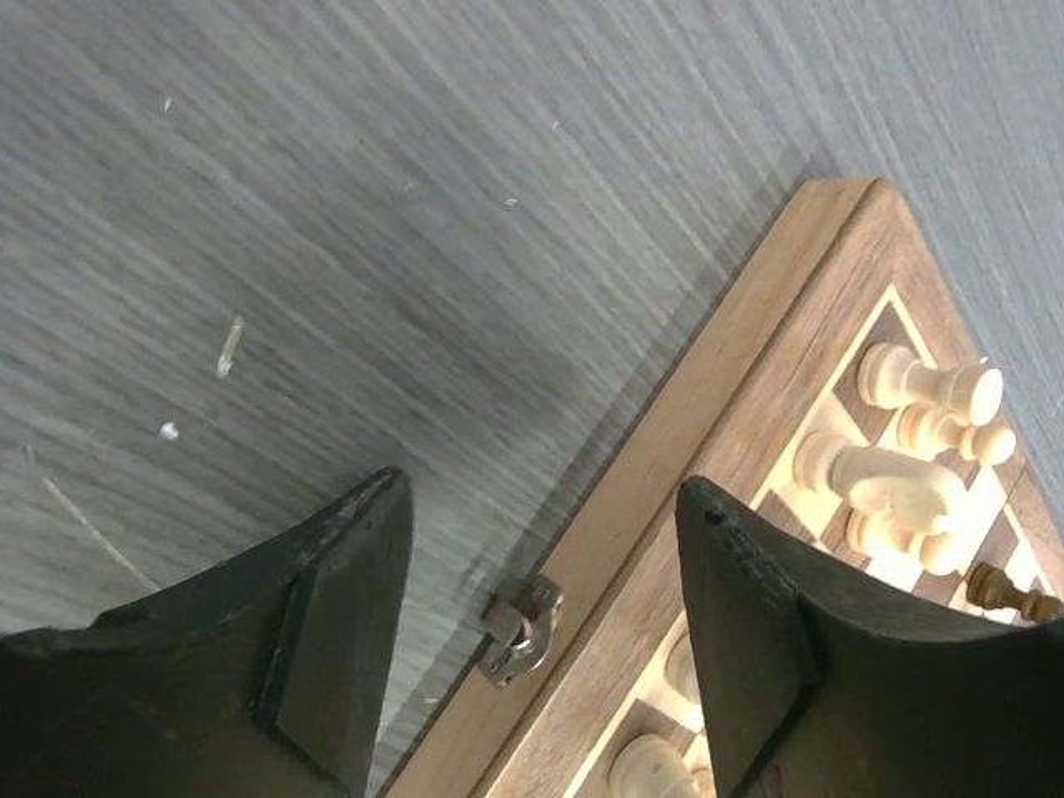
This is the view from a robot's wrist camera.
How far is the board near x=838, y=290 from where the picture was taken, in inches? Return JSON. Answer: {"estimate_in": 7.0}
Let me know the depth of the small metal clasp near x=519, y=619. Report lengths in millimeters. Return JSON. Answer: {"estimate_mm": 166}
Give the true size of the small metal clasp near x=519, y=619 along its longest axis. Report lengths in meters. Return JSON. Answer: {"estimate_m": 0.026}
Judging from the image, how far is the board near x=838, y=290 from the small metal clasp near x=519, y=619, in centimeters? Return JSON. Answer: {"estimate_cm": 11.2}
